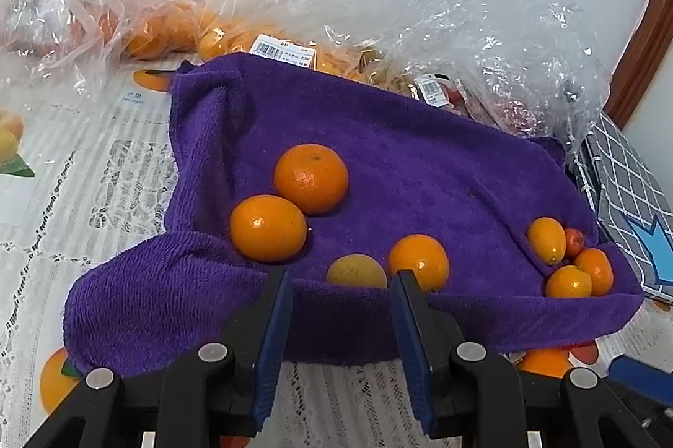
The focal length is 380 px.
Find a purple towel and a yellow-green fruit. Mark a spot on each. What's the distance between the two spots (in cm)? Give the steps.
Purple towel: at (431, 171), depth ≈ 31.1 cm
Yellow-green fruit: at (355, 268), depth ≈ 17.0 cm
Gap across the image ≈ 8.4 cm
Depth gap = 31.1 - 17.0 = 14.1 cm
Distance = sqrt(gap across the image^2 + depth gap^2) = sqrt(8.4^2 + 14.1^2) = 16.4 cm
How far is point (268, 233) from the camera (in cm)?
16.7
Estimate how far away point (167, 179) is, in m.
0.204
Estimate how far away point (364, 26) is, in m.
0.381
